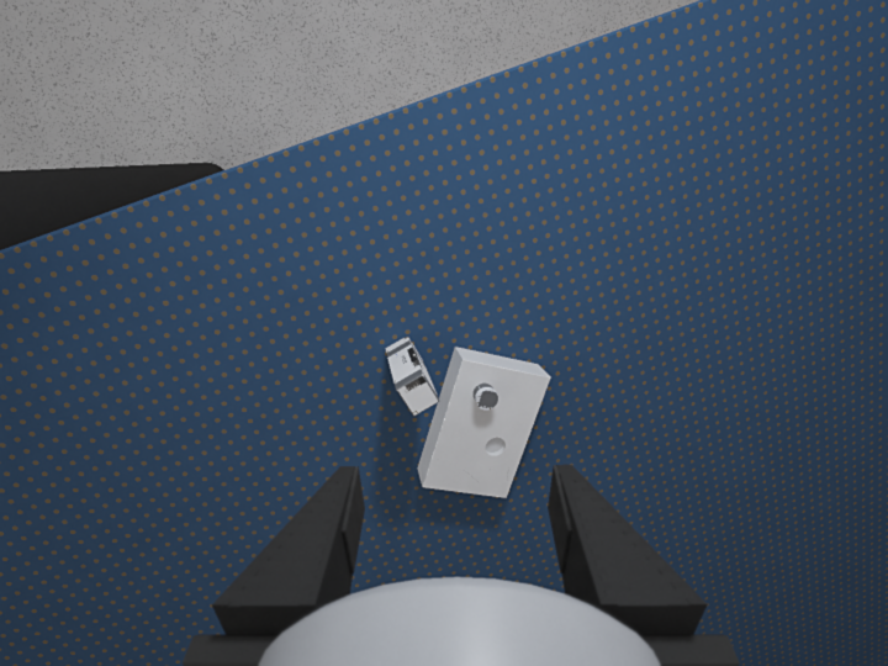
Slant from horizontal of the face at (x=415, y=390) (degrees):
0 deg
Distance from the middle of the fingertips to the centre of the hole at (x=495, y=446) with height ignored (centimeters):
14.3 centimetres
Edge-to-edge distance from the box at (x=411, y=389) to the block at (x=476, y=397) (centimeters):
2.2 centimetres
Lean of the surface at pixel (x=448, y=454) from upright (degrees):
90 deg
